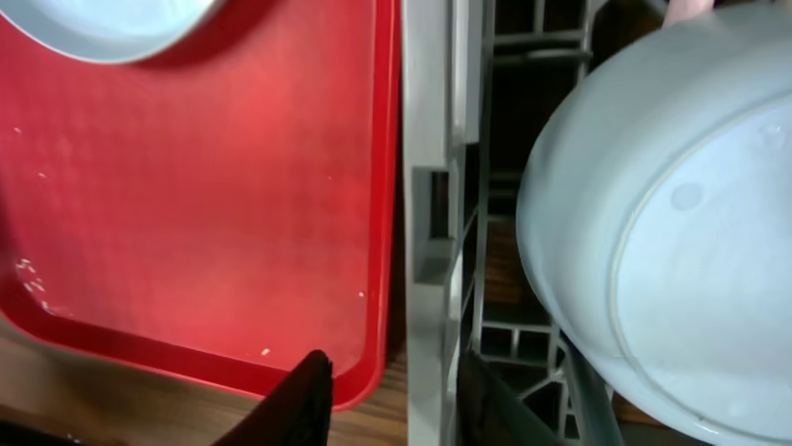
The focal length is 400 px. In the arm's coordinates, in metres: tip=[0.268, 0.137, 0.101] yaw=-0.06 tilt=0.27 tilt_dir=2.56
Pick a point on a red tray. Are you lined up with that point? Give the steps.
Red tray: pixel (199, 161)
Where the gripper would land: (402, 342)
Error right in the image ~ -0.137 m
Error up in the image ~ 0.029 m
Image right, in the arm's axes = (cos(yaw), sin(yaw)) = (cos(-0.06), sin(-0.06)) = (0.998, -0.060)
Image up, in the arm's axes = (-sin(yaw), cos(yaw)) = (0.060, 0.998)
Move = error right * image right + error up * image up = -0.137 * (0.998, -0.060) + 0.029 * (0.060, 0.998) = (-0.135, 0.037) m
Target = tip + move = (0.268, 0.137) + (-0.135, 0.037) = (0.133, 0.174) m
Distance to move = sqrt((-0.135)**2 + 0.037**2) = 0.140 m
Lined up (within 0.02 m)? 0.140 >= 0.02, so no
